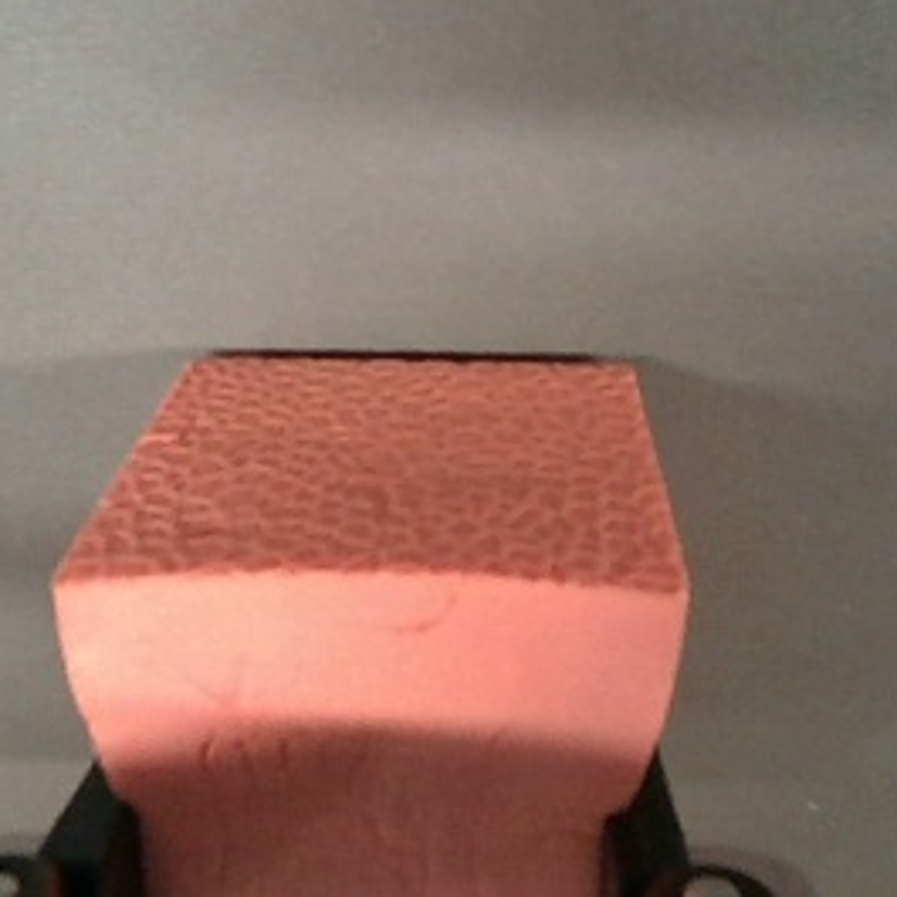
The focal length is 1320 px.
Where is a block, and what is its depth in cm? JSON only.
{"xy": [377, 597], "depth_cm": 12.2}
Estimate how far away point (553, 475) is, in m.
0.143
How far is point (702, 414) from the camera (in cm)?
18.7
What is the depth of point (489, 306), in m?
0.182
